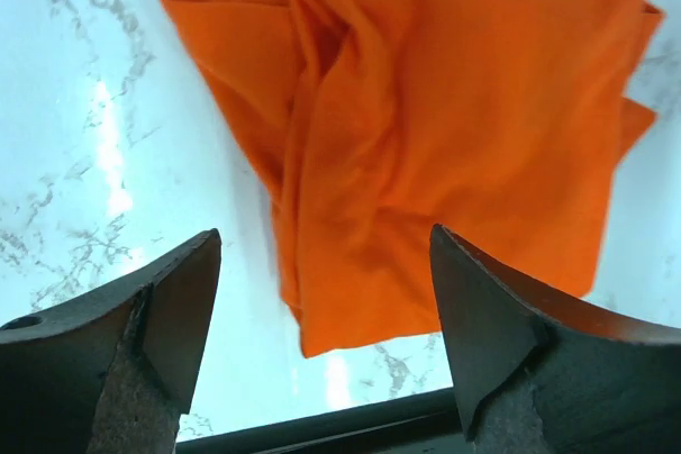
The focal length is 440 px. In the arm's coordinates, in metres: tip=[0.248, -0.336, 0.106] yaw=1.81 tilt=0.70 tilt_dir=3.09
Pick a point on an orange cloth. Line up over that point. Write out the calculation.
Orange cloth: at (402, 93)
Going straight down, the gripper lands at: (296, 202)
Offset right in the picture ~ 0.052 m
Offset up in the picture ~ 0.048 m
Picture right, in the arm's axes = (cos(yaw), sin(yaw)) = (cos(1.81), sin(1.81)) = (-0.237, 0.972)
Picture up, in the arm's axes = (-sin(yaw), cos(yaw)) = (-0.972, -0.237)
Move = offset right * picture right + offset up * picture up = 0.052 * (-0.237, 0.972) + 0.048 * (-0.972, -0.237) = (-0.059, 0.039) m
New position = tip + move = (0.248, -0.336) + (-0.059, 0.039) = (0.189, -0.297) m
Distance to move = sqrt((-0.059)**2 + 0.039**2) = 0.071 m
Lined up before the move (within 0.02 m)? 0.071 >= 0.02, so no
